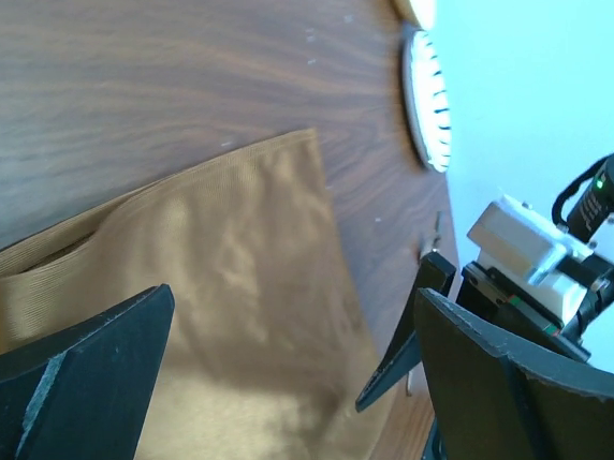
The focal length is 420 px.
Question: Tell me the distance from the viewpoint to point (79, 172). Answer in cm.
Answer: about 15.5 cm

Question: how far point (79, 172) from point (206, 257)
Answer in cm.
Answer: about 7.2 cm

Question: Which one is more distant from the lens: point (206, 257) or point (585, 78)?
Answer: point (585, 78)

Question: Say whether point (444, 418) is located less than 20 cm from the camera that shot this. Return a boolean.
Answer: true

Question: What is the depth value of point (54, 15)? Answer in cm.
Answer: about 15.2 cm

